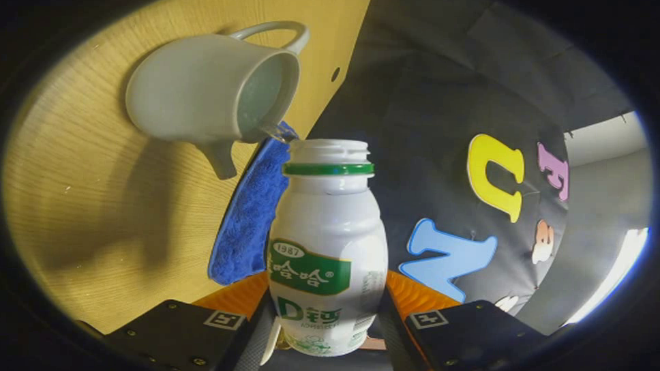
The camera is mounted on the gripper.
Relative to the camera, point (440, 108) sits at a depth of 57.3 centimetres.
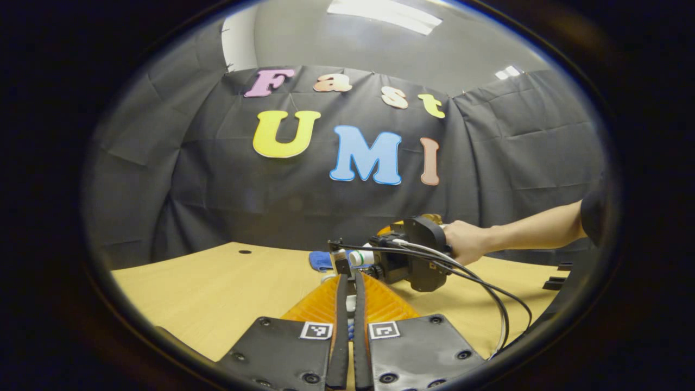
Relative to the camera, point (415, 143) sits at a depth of 97.6 centimetres.
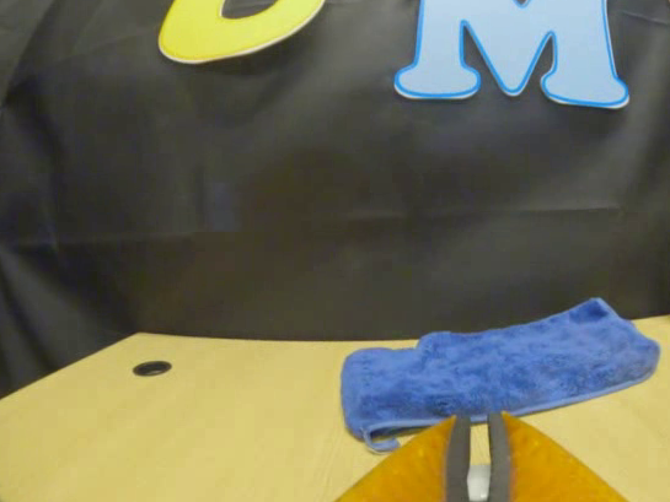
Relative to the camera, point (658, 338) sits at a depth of 41.9 centimetres.
